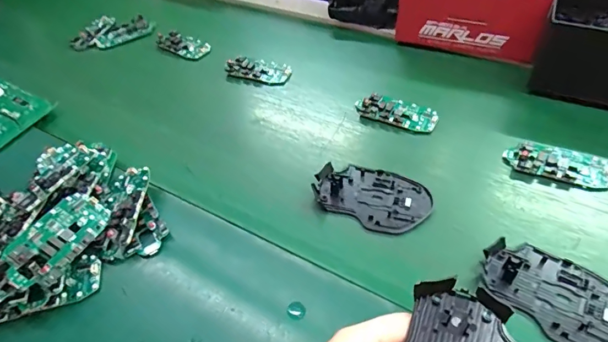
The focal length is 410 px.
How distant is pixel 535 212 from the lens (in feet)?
1.288

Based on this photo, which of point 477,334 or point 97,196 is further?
point 97,196

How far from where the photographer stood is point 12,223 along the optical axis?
37.5 centimetres

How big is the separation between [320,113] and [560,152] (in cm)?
26.9

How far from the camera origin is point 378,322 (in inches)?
10.28

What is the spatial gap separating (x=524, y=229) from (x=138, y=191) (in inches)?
14.42

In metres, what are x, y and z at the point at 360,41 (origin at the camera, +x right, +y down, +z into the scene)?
(0.089, -0.204, 0.652)

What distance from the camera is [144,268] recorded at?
375mm

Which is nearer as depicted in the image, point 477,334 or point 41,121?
point 477,334

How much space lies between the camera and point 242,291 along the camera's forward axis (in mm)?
353

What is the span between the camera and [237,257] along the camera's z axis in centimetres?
37.6

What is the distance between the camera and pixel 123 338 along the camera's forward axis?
329 mm

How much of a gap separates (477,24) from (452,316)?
43.5 cm

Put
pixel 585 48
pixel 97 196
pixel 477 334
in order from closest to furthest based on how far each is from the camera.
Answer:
pixel 477 334
pixel 97 196
pixel 585 48

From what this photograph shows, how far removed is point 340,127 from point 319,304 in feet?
0.756

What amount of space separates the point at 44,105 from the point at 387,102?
0.450 meters

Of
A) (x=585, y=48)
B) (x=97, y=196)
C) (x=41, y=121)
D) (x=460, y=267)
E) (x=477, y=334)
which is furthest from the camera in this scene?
(x=41, y=121)

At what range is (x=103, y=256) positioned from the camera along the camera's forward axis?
380mm

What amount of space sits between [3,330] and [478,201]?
434mm

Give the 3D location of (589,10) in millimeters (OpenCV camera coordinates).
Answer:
(418, -235, 608)

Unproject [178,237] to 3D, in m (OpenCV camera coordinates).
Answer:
(-0.120, 0.064, 0.397)

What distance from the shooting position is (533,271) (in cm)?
35.1

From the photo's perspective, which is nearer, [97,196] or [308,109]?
[97,196]
